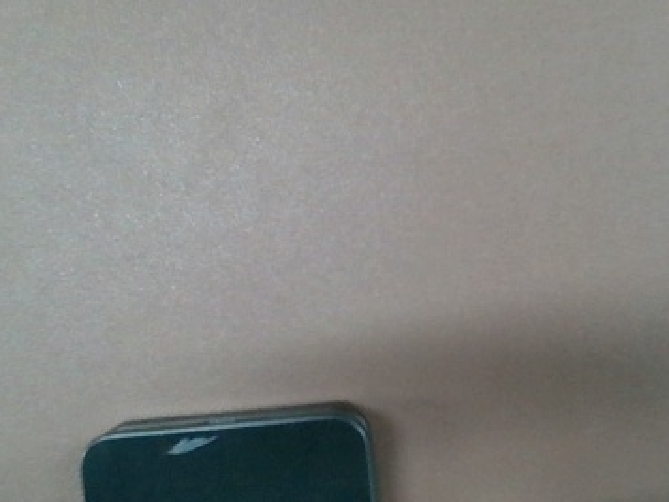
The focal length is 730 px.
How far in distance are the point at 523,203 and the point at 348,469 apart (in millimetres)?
80

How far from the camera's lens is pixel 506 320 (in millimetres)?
185

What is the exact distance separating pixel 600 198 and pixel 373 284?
0.062 metres

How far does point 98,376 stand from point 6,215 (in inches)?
1.94

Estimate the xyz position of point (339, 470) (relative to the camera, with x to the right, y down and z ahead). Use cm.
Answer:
(0.1, 5.3, 17.3)

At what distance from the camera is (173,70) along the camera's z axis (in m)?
0.193

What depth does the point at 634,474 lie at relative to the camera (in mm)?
181

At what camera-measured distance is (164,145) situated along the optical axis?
0.193 metres

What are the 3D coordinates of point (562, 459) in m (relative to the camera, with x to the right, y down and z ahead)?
(0.059, 0.054, 0.183)

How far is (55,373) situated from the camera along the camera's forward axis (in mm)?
193

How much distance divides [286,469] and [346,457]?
0.049 ft

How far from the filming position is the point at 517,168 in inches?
7.32

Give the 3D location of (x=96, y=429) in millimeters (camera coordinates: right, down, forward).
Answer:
(-63, 48, 192)

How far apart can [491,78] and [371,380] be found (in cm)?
8.3

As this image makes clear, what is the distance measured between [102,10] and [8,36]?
0.026 m

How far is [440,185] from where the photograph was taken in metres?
0.187

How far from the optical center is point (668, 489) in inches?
7.10

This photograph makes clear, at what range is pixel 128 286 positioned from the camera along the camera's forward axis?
193 millimetres
